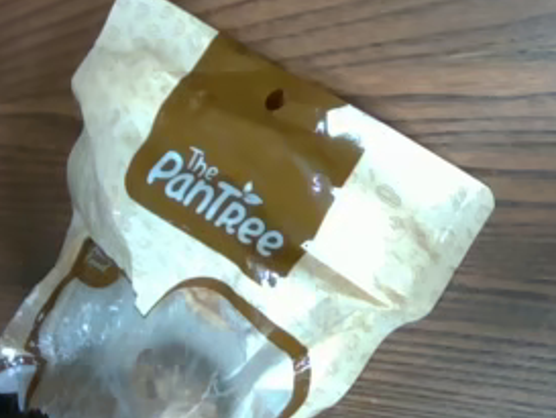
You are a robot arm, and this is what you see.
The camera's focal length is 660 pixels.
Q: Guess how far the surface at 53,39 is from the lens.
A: 28.4 cm
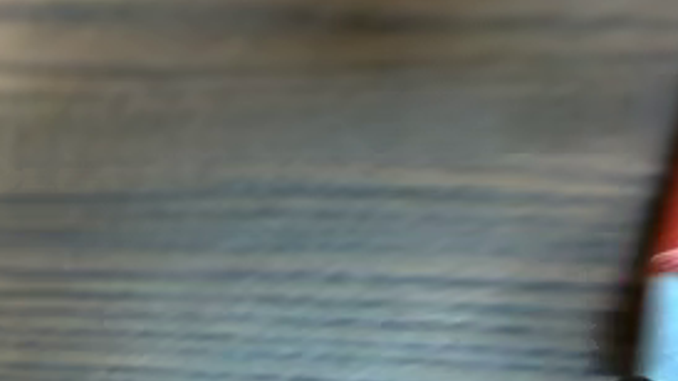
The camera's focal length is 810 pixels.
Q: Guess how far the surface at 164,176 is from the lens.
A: 13.9 cm
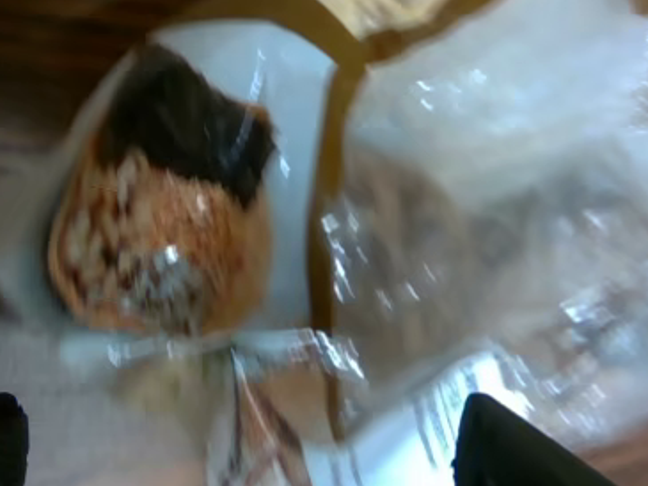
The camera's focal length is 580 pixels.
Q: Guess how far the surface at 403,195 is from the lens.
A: 10.9 cm
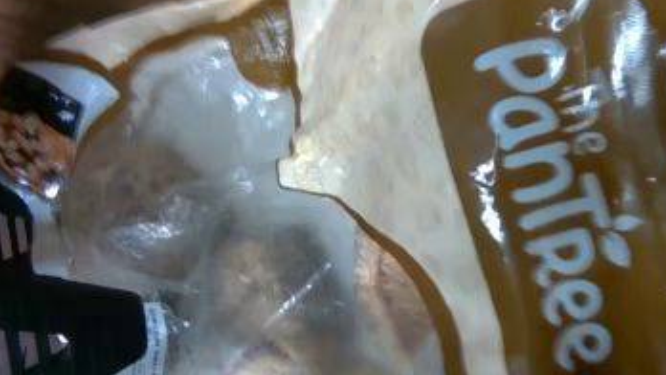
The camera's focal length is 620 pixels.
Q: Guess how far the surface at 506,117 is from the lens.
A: 11.2 cm
